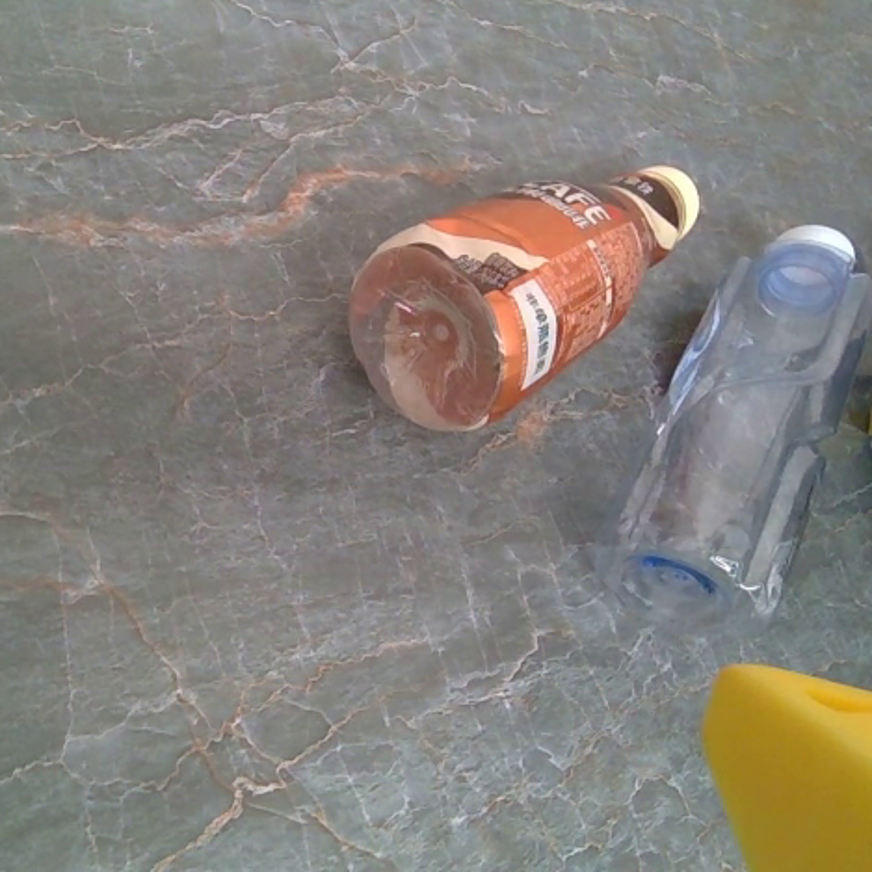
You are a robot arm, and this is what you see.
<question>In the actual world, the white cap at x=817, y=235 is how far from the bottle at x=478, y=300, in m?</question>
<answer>0.201 meters</answer>
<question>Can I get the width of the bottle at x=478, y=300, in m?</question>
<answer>0.053 meters</answer>
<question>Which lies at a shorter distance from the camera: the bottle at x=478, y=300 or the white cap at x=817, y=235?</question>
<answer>The bottle</answer>
